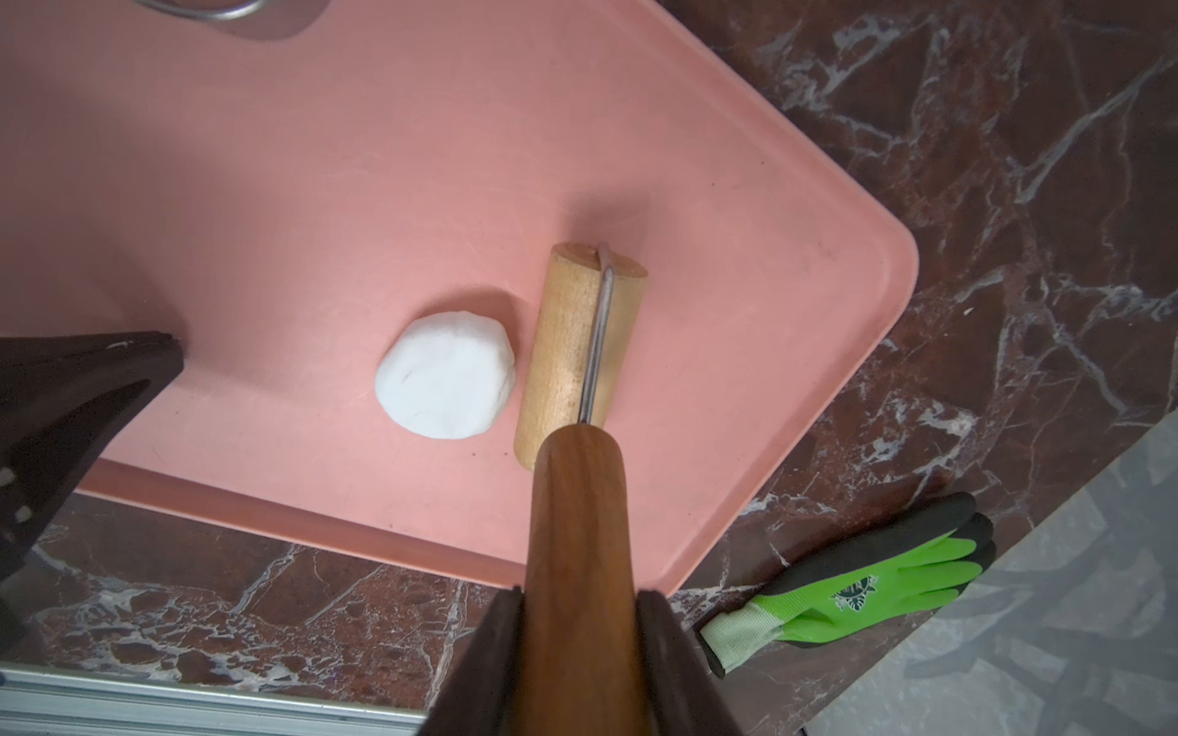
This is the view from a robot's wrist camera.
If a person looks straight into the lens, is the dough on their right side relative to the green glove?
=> Yes
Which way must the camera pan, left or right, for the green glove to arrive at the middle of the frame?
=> Right
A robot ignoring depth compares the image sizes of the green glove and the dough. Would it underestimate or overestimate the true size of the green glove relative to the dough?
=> Underestimate
